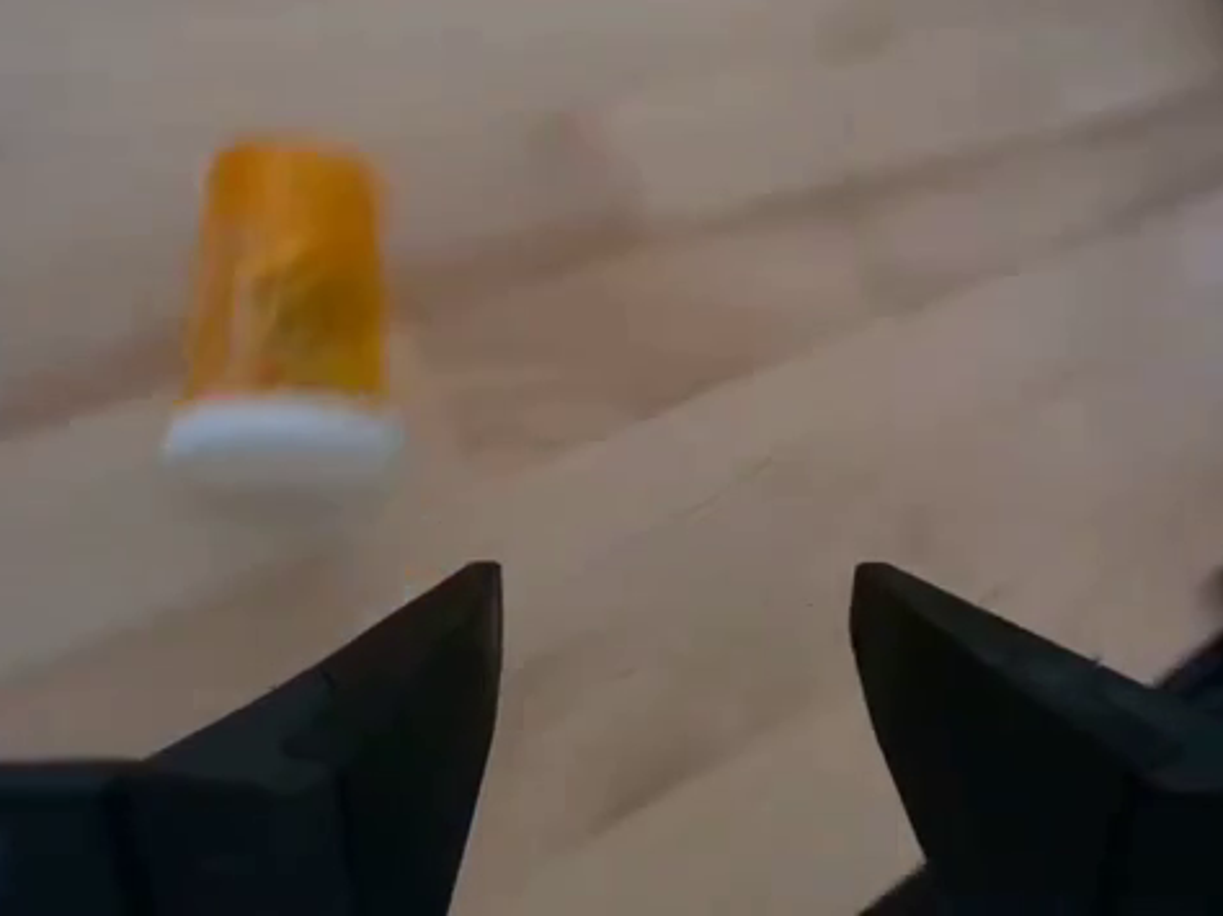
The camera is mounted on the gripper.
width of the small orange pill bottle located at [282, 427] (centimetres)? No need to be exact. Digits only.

4

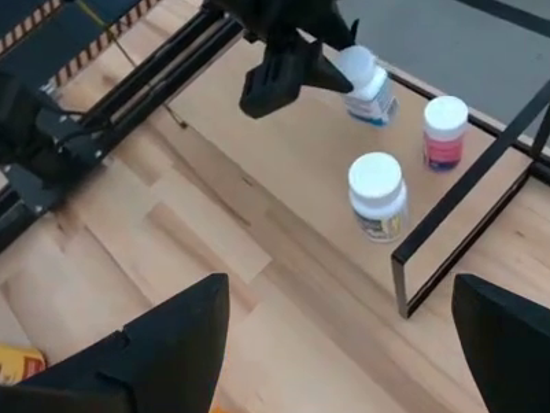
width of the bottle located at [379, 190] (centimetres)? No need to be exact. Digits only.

5

